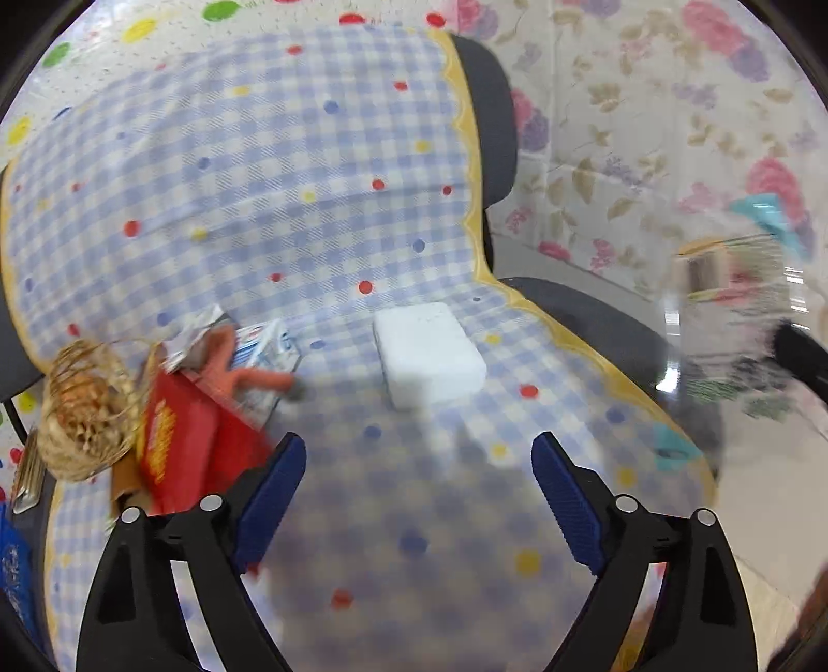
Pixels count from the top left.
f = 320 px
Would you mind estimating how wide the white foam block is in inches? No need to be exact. 3 inches
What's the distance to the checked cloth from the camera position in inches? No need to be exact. 9 inches
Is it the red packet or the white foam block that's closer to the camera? The red packet
